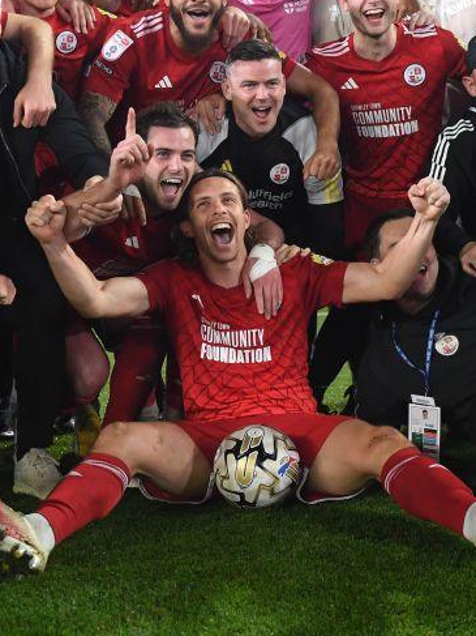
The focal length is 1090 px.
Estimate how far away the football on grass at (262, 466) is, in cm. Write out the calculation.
Opposite edges: (212, 467), (302, 467)
Physical size ≈ 30.4 cm
Size in the image = 302 - 212 = 90 px
Distance from the camera = focal length * physical size / size in the image = 1090 * 30.4 / 90 = 368.2 cm
